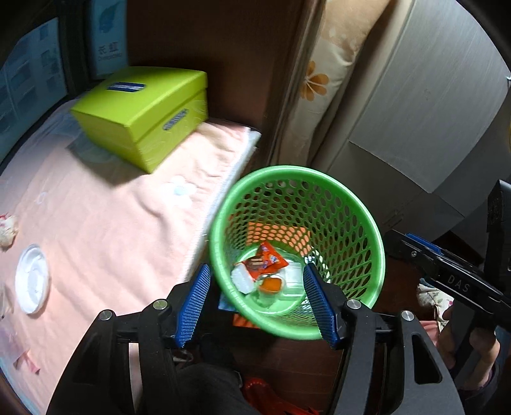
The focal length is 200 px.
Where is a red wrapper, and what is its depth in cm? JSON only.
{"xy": [266, 260], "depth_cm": 44.2}
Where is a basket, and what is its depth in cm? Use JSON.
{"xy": [364, 220], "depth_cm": 30.6}
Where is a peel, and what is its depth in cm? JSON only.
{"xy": [270, 284], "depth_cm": 41.5}
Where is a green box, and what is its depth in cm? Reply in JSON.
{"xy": [143, 111], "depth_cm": 16.6}
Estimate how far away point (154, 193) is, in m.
0.216
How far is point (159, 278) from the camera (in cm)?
16.8
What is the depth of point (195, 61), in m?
0.226
